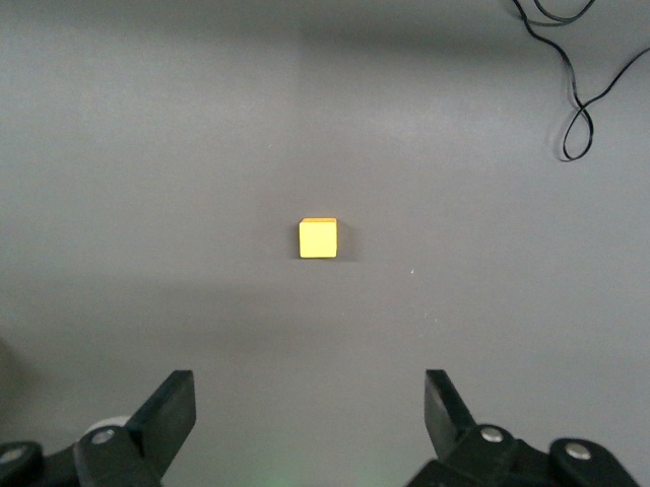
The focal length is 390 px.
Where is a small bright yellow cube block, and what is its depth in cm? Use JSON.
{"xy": [317, 232], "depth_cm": 55.1}
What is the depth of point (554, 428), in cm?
63.5
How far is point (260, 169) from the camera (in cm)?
58.7
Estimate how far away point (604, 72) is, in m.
0.540
